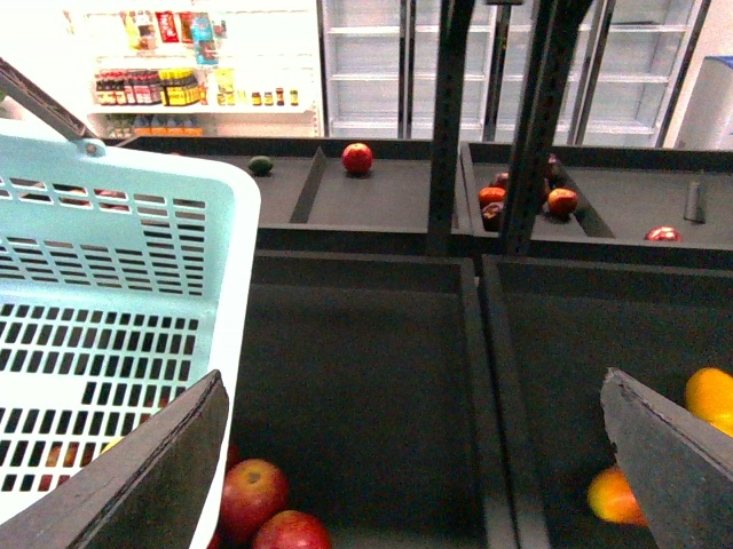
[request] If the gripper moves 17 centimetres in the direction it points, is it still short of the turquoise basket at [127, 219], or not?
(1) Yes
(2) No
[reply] 1
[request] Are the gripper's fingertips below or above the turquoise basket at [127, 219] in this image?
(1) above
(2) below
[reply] 2
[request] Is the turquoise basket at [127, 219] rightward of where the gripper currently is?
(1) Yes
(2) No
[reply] 2
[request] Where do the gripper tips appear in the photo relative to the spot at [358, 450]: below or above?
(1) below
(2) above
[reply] 2
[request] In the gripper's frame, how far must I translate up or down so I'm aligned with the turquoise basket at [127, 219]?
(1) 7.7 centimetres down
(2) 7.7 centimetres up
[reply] 1
